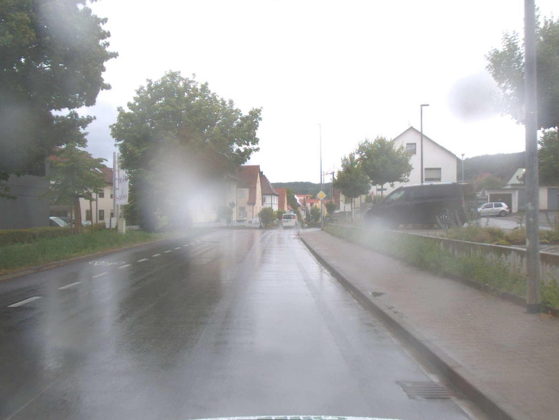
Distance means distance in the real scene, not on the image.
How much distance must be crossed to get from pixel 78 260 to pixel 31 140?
5205 mm

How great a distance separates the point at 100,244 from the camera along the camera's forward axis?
19.9 meters

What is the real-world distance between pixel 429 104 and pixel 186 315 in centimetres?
2312

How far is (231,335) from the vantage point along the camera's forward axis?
6980 mm

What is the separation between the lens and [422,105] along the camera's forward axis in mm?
28563

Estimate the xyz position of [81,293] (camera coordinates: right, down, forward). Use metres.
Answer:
(-7.55, 3.04, 21.43)

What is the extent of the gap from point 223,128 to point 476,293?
103 feet

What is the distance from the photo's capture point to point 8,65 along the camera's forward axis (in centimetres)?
1024

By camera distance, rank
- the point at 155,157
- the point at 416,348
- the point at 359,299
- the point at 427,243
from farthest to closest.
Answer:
the point at 155,157 → the point at 427,243 → the point at 359,299 → the point at 416,348

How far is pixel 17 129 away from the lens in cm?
1157

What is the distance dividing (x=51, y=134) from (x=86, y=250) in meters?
5.01

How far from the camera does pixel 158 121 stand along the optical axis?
141 ft

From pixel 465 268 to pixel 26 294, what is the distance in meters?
8.05

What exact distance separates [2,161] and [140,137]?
26.7 m

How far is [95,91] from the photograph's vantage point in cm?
1308

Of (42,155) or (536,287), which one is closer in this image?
(536,287)

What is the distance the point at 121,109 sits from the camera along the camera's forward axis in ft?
136

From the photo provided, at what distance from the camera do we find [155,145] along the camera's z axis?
3960cm

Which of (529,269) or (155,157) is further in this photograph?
(155,157)

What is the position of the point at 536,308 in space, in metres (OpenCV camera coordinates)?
(3.44, 1.25, 7.59)

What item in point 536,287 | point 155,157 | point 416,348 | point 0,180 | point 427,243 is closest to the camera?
point 416,348

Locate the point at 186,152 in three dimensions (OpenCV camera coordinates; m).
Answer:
(-6.51, -3.85, 39.51)

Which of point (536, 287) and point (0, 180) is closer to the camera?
point (536, 287)
